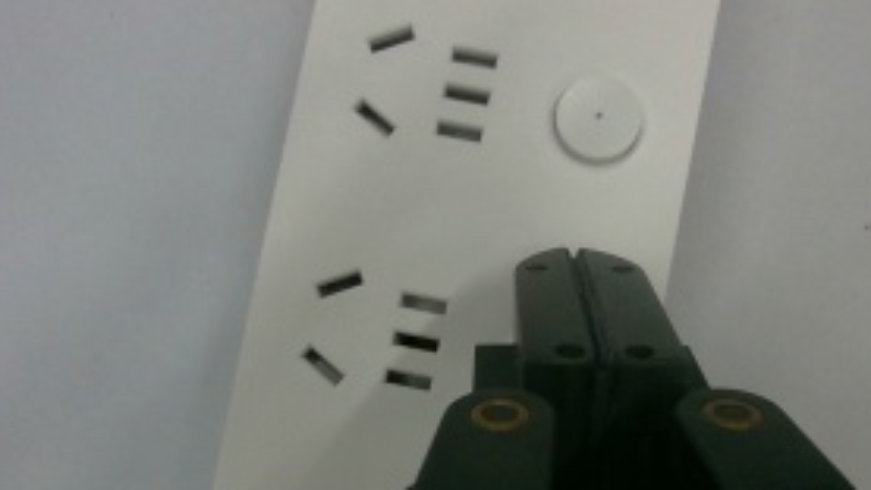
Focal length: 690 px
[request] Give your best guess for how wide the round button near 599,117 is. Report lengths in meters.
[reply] 0.015 m
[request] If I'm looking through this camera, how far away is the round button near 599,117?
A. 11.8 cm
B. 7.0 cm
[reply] A
